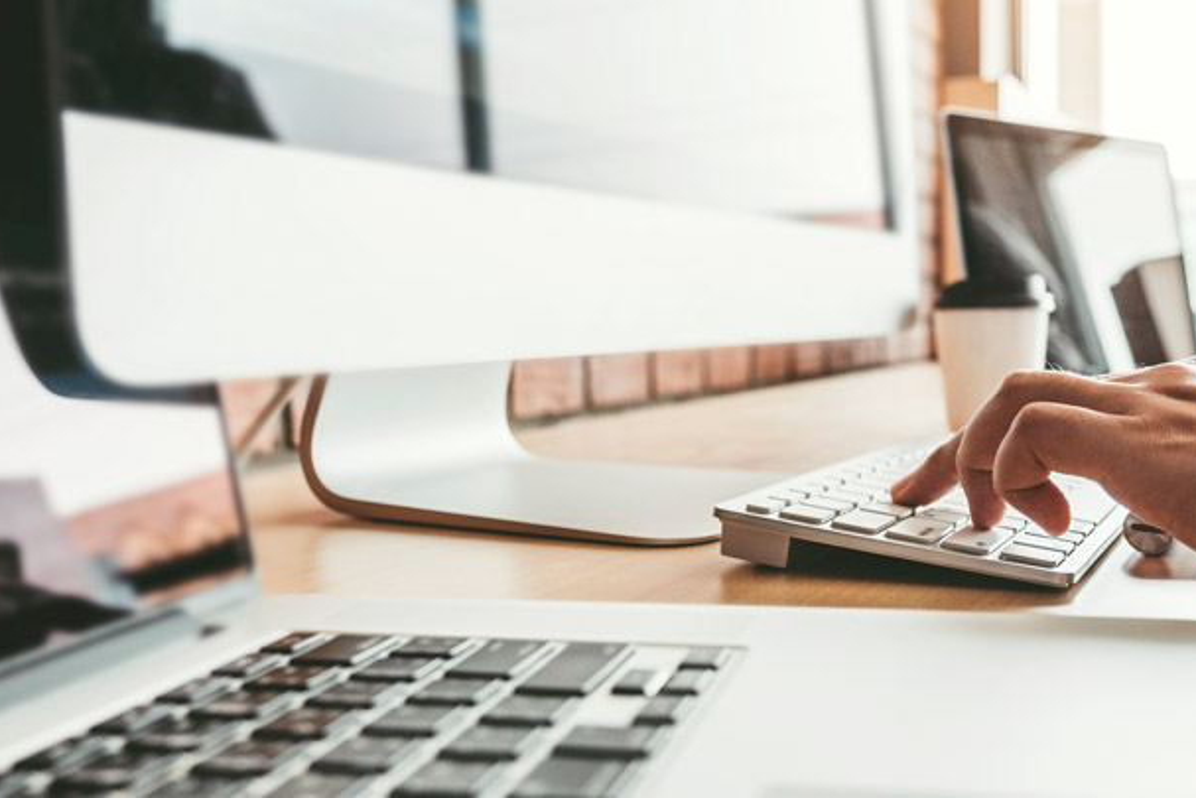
**What is the real-world size of the paper coffee cup at its longest? Round it.**
0.10 m.

**Guess how far the paper coffee cup is from the lens. Round it.**
0.69 m.

**what depth is the white keyboard @ (x=915, y=529) at
Round it.**
0.41 m.

